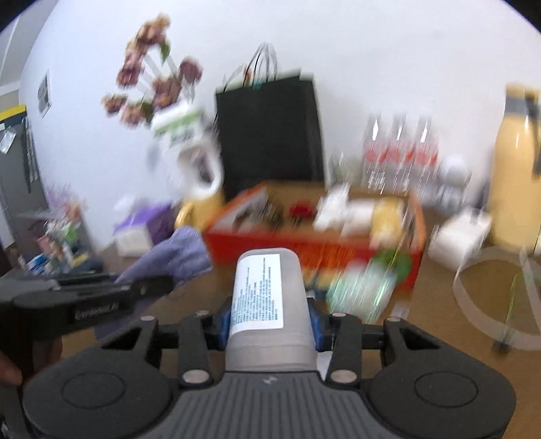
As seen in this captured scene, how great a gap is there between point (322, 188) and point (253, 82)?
1.008ft

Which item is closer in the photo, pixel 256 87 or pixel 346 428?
pixel 346 428

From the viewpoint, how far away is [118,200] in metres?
1.15

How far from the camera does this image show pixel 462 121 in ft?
1.37

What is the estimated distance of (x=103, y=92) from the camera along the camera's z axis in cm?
82.7

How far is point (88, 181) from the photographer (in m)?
1.21

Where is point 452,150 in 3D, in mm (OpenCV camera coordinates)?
(444, -227, 469)

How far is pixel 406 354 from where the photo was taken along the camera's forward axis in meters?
0.06

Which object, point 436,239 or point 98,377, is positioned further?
point 436,239

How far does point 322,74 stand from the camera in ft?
1.69

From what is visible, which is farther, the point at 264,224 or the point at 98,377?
the point at 264,224

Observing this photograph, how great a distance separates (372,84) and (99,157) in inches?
51.04

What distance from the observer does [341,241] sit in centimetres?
30.3

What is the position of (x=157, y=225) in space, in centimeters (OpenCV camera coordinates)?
(-24.5, -4.0, 50.5)

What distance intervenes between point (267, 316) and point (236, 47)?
2.451ft

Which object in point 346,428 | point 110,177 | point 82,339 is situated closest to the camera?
point 346,428

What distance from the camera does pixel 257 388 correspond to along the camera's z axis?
0.05 metres

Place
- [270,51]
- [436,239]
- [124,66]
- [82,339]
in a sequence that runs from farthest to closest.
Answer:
[270,51] → [124,66] → [436,239] → [82,339]

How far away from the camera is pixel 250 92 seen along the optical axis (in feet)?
1.72

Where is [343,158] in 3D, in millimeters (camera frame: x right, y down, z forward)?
(187, -219, 605)

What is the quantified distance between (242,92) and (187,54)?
31.8cm

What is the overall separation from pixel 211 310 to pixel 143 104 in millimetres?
612

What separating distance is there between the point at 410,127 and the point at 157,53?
84.4 centimetres
